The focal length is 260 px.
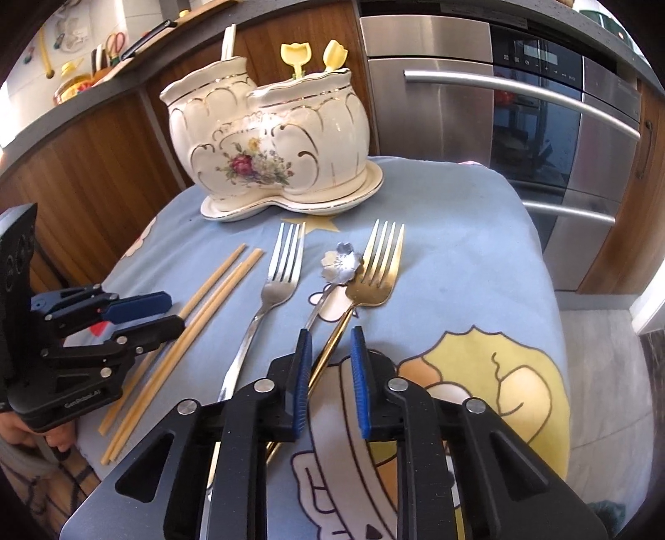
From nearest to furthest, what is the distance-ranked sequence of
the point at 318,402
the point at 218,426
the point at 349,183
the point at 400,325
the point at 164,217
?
the point at 218,426
the point at 318,402
the point at 400,325
the point at 349,183
the point at 164,217

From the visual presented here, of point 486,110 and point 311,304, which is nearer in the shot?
point 311,304

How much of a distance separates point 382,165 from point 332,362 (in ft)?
0.687

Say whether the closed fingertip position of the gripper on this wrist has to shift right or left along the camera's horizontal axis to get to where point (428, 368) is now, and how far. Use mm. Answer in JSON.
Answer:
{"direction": "right", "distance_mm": 45}

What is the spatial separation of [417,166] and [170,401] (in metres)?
0.295

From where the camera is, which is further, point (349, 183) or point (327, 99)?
point (349, 183)

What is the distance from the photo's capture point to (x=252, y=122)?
0.156m

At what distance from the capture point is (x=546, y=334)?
10.4 centimetres

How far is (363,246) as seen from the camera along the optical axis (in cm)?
18.1

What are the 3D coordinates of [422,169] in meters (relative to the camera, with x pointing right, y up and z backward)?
(0.092, 0.109, -0.238)

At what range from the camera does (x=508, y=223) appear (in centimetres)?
16.9

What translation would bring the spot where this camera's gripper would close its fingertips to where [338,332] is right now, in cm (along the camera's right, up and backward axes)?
(0.2, 0.5, -0.8)

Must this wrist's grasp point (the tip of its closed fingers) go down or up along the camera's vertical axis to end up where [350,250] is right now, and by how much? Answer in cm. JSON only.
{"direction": "up", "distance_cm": 5.3}

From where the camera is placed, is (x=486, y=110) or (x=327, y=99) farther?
(x=486, y=110)

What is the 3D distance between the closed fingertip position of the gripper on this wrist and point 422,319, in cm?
4.9

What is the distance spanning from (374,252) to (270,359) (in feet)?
0.315

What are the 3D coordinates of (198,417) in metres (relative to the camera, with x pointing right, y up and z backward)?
(-0.041, -0.043, -0.060)

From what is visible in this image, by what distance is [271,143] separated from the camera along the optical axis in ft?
0.515

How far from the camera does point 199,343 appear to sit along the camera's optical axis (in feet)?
0.476

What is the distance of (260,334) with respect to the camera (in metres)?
0.144

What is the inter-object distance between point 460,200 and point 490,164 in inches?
10.62

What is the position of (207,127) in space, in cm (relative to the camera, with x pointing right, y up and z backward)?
(-9.5, 11.2, -15.4)

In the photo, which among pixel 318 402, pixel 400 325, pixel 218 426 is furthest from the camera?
pixel 400 325

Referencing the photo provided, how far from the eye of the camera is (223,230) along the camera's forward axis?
0.751ft

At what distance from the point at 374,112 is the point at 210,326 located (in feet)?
1.271

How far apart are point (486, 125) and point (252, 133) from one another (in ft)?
1.226

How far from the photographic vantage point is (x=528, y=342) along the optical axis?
4.13 inches
